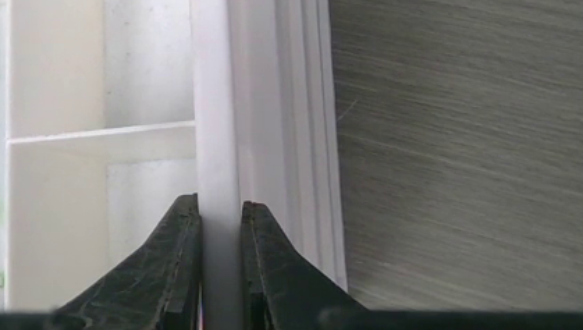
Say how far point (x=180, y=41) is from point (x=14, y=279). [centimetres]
9.3
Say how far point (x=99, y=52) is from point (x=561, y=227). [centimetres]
27.6
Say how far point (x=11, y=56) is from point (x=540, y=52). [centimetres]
29.9
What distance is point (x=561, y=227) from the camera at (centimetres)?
35.6
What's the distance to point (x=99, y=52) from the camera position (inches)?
8.1
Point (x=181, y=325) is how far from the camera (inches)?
3.4
